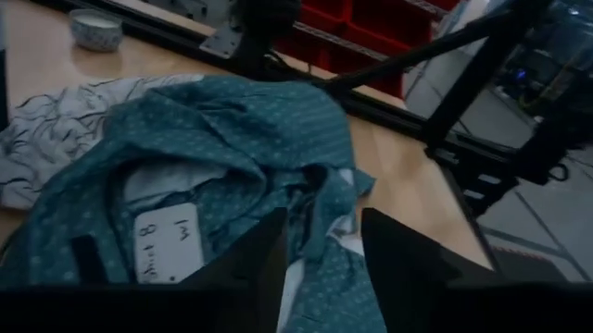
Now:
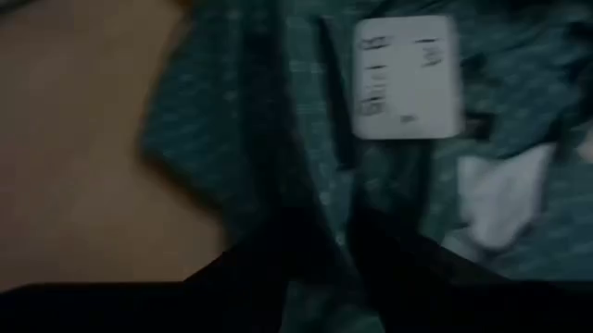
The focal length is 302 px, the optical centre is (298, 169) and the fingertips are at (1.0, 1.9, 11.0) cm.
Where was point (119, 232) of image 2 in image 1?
out of view
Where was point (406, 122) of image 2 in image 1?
[172, 280]
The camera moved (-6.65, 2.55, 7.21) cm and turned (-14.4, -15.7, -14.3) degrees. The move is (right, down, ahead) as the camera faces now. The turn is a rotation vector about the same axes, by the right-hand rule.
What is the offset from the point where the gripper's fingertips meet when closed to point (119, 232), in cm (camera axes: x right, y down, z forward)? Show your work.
Match in image 1: out of view, so can't triangulate
Depth ≈ 10.9 cm
Right of the camera = (x - centre x) * depth / focal length = (119 - 298) * 10.9 / 302 = -6.5 cm
Down from the camera = (y - centre y) * depth / focal length = (232 - 169) * 10.9 / 302 = 2.3 cm
Offset = (right, down, depth) - fingertips = (-6.5, 2.3, 10.9) - (1.0, 1.9, 11.0) = (-7.5, 0.4, -0.1) cm
Between the fingers? no
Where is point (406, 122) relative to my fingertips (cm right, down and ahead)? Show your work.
Match in image 1: (172, 280)
Lens distortion: small
Without the rotation = (172, 280) rotated by (14.4, 15.7, 14.3) degrees = (253, 175)
Shift in x = 253 - 406 = -153 px
Pixels from centre = 253 - 298 = -45 px
Depth = (focal length * move right - pixels from centre * move ahead) / shift = (302 * (-6.65) - (-45) * 7.21) / (-153) = (-2008.3 - (-324.45)) / (-153) = -1683.85 / (-153) = 11.0 cm
Right of the camera = (x - centre x) * depth / focal length = (406 - 298) * 11.0 / 302 = 3.9 cm
Down from the camera = (y - centre y) * depth / focal length = (122 - 169) * 11.0 / 302 = -1.7 cm
Offset = (right, down, depth) - fingertips = (3.9, -1.7, 11.0) - (1.0, 1.9, 11.0) = (2.9, -3.6, 0.0) cm
Between the fingers? no
